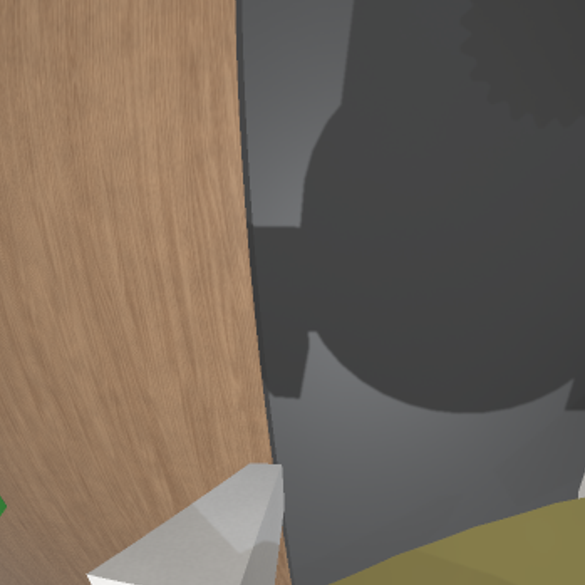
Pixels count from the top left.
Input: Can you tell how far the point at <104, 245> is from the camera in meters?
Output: 0.933 meters.
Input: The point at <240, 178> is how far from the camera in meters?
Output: 0.830 meters.
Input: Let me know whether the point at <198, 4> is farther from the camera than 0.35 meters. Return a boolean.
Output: True
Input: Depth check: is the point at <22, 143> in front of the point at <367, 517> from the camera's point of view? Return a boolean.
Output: False
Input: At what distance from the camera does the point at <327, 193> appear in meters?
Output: 0.090 meters.
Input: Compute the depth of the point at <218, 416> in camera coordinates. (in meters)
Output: 1.075 meters.
